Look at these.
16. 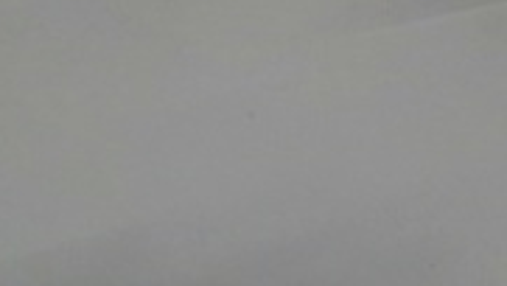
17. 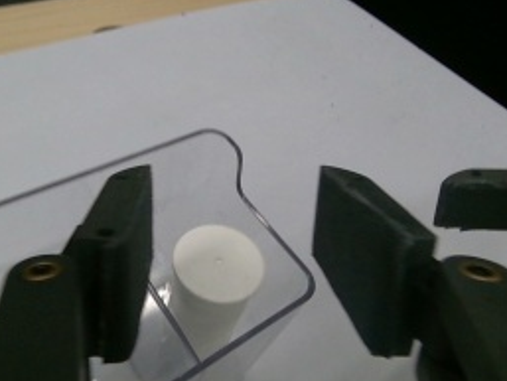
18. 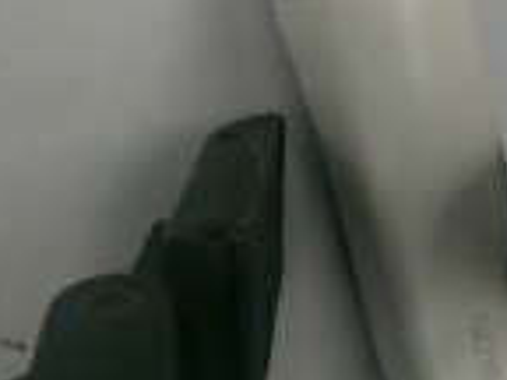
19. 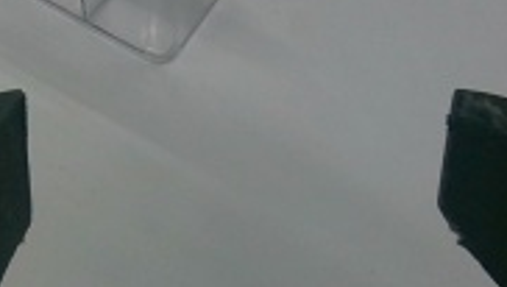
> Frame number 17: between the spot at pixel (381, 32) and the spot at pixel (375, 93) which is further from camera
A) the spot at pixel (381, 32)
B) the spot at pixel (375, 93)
A)
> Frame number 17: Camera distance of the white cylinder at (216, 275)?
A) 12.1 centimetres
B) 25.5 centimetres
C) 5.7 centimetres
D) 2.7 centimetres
A)
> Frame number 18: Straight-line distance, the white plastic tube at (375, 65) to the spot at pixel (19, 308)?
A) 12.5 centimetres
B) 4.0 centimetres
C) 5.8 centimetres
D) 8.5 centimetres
C)
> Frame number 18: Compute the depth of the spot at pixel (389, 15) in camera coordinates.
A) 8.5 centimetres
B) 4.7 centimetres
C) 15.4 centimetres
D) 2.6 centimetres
A)
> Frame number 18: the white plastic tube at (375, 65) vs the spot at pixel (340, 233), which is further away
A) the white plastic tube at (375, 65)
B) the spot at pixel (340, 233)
B)
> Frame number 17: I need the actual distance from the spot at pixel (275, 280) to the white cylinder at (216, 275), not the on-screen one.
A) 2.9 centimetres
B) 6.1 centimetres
A)
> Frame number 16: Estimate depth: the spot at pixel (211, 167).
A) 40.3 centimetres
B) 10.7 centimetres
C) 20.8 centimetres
C)
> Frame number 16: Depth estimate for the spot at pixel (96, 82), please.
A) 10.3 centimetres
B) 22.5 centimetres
B)
